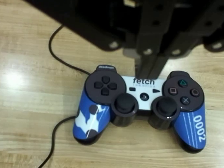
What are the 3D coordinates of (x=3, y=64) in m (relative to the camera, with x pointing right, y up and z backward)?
(-0.120, 0.021, -0.259)

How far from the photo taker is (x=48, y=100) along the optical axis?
255 millimetres

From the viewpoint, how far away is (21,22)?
0.277 meters

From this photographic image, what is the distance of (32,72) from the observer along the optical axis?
263 mm

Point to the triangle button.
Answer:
[182,82]

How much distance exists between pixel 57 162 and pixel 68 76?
0.306 feet

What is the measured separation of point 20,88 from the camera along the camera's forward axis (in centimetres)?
25.5

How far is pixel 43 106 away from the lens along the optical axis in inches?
9.90

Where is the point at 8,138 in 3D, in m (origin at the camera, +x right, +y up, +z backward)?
(-0.103, -0.055, -0.231)

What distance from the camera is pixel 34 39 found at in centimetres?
27.4

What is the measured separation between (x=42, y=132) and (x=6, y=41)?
0.114 metres

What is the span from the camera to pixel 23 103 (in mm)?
250

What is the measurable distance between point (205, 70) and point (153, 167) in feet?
0.417

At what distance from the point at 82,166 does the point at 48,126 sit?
5.5cm

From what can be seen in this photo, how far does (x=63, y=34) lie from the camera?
0.282 m
